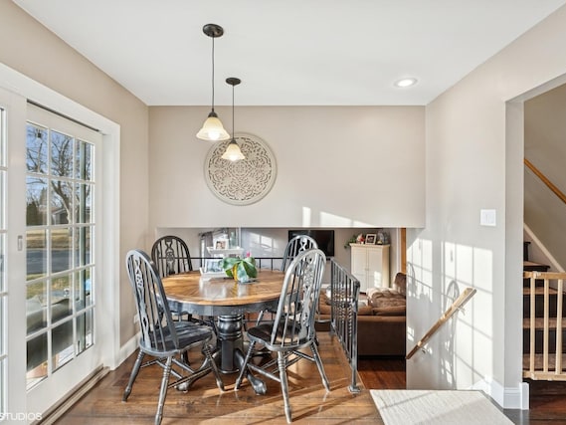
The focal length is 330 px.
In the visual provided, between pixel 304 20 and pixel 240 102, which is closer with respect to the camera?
pixel 304 20

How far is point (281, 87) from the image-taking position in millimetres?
2996

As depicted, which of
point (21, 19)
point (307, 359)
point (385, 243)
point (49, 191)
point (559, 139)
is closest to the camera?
point (21, 19)

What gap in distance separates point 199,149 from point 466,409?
3.21 metres

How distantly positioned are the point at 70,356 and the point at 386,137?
3.42 meters

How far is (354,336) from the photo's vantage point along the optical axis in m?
2.32

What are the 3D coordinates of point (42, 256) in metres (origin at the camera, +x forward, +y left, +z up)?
(2.08, 1.52, -0.28)

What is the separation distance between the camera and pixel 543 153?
359cm

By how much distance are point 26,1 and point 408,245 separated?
3988mm

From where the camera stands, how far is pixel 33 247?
201cm

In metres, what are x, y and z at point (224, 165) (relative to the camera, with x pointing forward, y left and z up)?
(3.57, 0.63, 0.50)

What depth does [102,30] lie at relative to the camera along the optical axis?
81.1 inches

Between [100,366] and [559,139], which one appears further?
[559,139]

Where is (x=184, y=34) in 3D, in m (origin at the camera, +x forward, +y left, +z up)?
(2.11, 0.63, 1.13)

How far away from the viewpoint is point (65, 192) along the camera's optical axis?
2.31 m

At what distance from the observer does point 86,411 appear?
208cm

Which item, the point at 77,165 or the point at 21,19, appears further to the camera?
the point at 77,165

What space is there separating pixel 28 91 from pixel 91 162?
32.0 inches

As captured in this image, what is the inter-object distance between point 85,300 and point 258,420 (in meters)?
1.56

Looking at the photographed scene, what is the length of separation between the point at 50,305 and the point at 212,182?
185cm

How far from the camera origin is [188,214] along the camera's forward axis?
11.7 ft

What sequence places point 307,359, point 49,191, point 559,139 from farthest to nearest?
point 559,139
point 307,359
point 49,191

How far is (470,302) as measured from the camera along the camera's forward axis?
2708 millimetres
